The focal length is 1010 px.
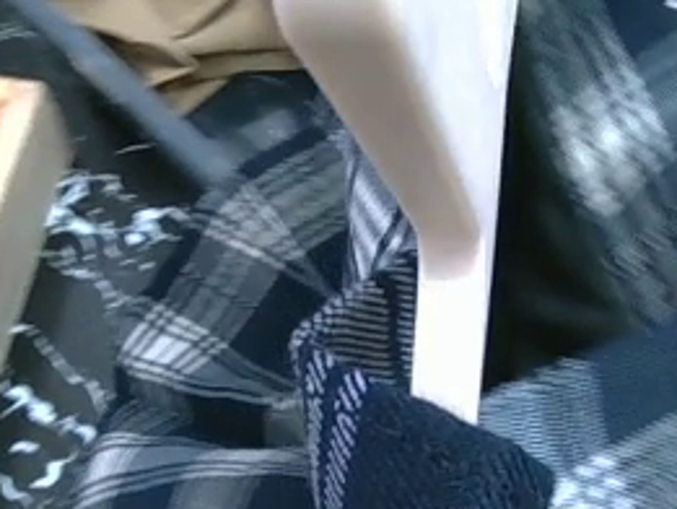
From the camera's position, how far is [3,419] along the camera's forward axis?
504 mm

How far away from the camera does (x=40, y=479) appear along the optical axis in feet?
1.59

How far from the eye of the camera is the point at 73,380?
515mm

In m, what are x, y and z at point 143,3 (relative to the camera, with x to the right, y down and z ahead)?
(-0.100, -0.128, 0.566)

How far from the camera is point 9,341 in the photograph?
53.0 cm

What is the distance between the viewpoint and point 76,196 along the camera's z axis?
0.58m

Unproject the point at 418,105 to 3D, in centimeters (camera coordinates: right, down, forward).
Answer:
(0.6, -1.1, 7.9)

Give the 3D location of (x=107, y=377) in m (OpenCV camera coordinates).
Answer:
(-0.114, 0.062, 0.514)

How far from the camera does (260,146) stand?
596 millimetres

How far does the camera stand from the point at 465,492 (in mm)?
94

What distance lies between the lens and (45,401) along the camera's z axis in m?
0.51

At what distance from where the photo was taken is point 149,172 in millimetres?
588
